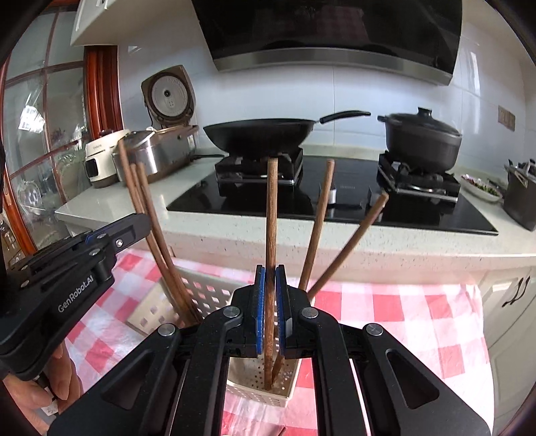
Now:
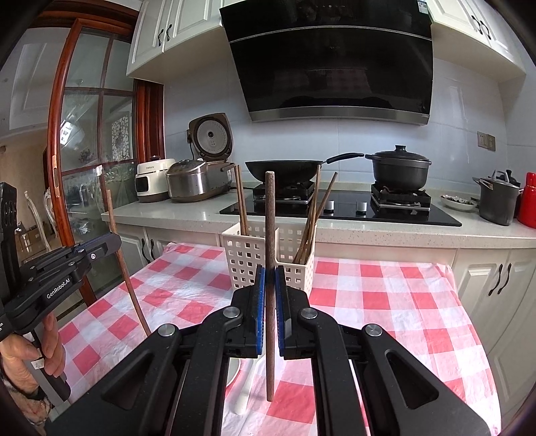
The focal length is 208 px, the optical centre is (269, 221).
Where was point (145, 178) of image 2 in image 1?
[93, 161]
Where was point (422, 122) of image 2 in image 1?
[441, 81]
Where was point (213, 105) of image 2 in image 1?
[174, 58]
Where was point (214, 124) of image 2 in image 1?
[171, 80]
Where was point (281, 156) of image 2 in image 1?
[257, 114]
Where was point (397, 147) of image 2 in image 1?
[420, 110]
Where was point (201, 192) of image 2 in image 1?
[154, 170]
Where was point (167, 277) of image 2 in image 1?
[108, 317]
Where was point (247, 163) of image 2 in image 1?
[207, 129]
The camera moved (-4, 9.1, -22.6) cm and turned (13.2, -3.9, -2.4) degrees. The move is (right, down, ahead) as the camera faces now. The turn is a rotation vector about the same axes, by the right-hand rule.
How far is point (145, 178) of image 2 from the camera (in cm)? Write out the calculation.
In image 1: (93, 161)
Lens distortion: too large to triangulate
Depth ≈ 93.5 cm
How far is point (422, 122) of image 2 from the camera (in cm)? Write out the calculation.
In image 1: (441, 81)
Lens distortion: too large to triangulate
Depth ≈ 70.0 cm
